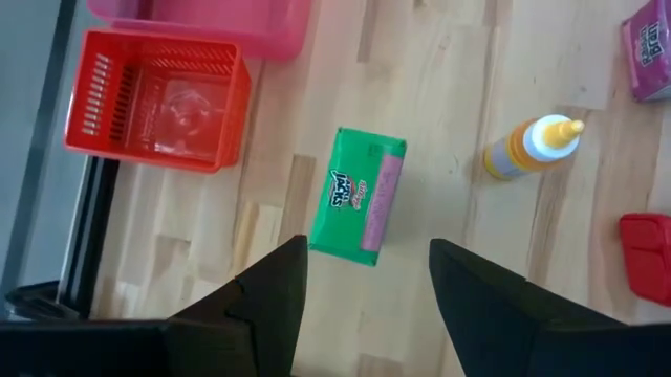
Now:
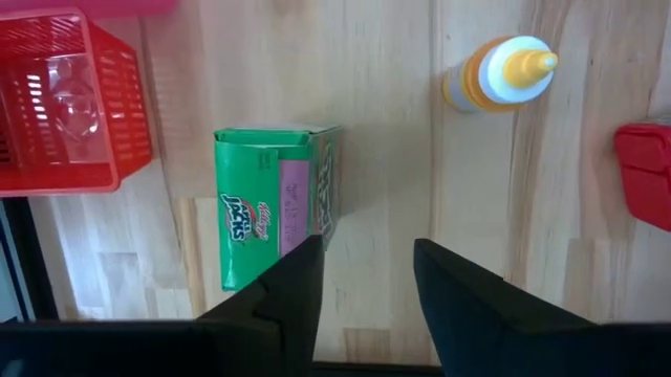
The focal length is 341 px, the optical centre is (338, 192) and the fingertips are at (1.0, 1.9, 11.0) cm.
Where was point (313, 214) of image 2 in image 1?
[393, 201]
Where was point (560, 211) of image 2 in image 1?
[570, 276]
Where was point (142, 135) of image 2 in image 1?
[237, 142]
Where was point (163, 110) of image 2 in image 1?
[256, 129]
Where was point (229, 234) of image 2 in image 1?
[329, 200]
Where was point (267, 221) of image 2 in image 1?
[363, 195]
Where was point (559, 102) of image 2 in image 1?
[575, 187]
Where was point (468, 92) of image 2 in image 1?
[512, 151]
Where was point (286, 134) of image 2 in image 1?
[390, 138]
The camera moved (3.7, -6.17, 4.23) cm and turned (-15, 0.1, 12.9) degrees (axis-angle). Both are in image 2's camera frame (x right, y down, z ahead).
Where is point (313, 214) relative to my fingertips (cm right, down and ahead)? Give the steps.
In image 1: (393, 201)
Lens distortion: small
With the camera's turn undone = (393, 201) rotated by (15, -0.1, -12.9) degrees = (385, 98)
Disparity in y = 98 - 214 = -116 px
Pixels from centre = 98 - 192 = -94 px
Depth = (focal length * move down - pixels from centre * move ahead) / disparity = (341 * (-6.17) - (-94) * 4.23) / (-116) = (-2103.97 - (-397.62)) / (-116) = -1706.35 / (-116) = 14.7 cm
Right of the camera = (x - centre x) * depth / focal length = (313 - 338) * 14.7 / 341 = -1.1 cm
Down from the camera = (y - centre y) * depth / focal length = (214 - 192) * 14.7 / 341 = 0.9 cm
Offset = (right, down, depth) - fingertips = (-1.1, 0.9, 14.7) - (1.0, 1.9, 11.0) = (-2.1, -1.0, 3.7) cm
Between the fingers? no
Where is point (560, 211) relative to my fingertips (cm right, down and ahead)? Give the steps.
In image 1: (570, 276)
Lens distortion: small
With the camera's turn undone = (570, 276) rotated by (15, -0.1, -12.9) degrees = (570, 133)
Disparity in y = 133 - 211 = -78 px
Pixels from centre = 133 - 192 = -59 px
Depth = (focal length * move down - pixels from centre * move ahead) / disparity = (341 * (-6.17) - (-59) * 4.23) / (-78) = (-2103.97 - (-249.57)) / (-78) = -1854.4 / (-78) = 23.8 cm
Right of the camera: about 15.7 cm
Down from the camera: about 1.3 cm
Offset = (right, down, depth) - fingertips = (15.7, 1.3, 23.8) - (1.0, 1.9, 11.0) = (14.7, -0.6, 12.8) cm
Between the fingers? no
